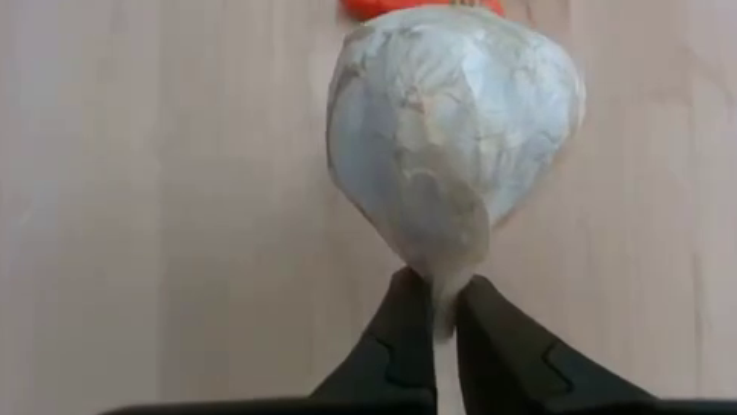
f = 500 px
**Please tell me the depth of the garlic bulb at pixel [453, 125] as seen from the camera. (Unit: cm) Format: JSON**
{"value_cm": 8.8}

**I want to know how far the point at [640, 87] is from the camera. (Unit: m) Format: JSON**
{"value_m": 0.179}

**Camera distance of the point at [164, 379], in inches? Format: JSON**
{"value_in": 6.1}

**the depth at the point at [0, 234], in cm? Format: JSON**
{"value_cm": 15.2}

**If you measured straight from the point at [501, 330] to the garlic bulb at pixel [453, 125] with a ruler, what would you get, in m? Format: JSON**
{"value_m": 0.036}

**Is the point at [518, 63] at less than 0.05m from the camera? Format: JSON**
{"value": false}

